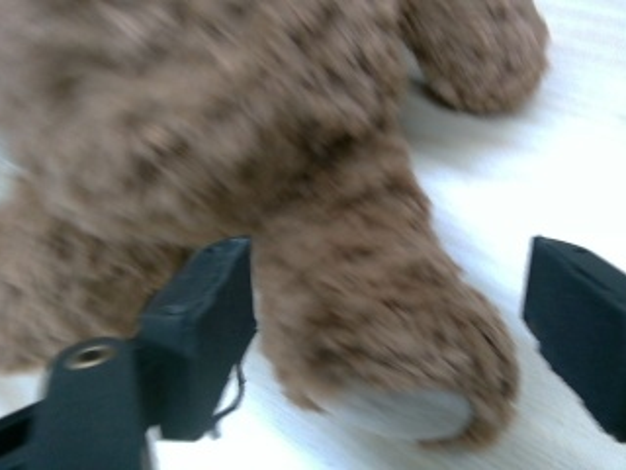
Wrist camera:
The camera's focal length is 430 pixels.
Prompt: depth of the point at (55, 282)
In inches, please. No need to be exact. Leave out the unit.
Response: 7

Prompt: What depth would a depth sensor at the camera report for the point at (529, 378) (inches)? No need to be exact. Leave out the unit.
Response: 6

Prompt: I need to know if the point at (321, 281) is closer than 3 inches to the camera. Return a boolean.
Response: False

Prompt: What's the camera's distance to the point at (298, 335) (inches)? No need to be exact. Leave out the unit.
Response: 6

Prompt: If I'm looking through this camera, how far away is the point at (345, 437) (inches)? No need to be exact. Leave out the unit.
Response: 6

Prompt: What's the depth of the point at (333, 273) in this frame (inches)? No need to be exact. Leave out the unit.
Response: 6

Prompt: Tell me the distance from the camera to the point at (106, 79). In inches, please. No need to be exact. Leave out the unit.
Response: 6

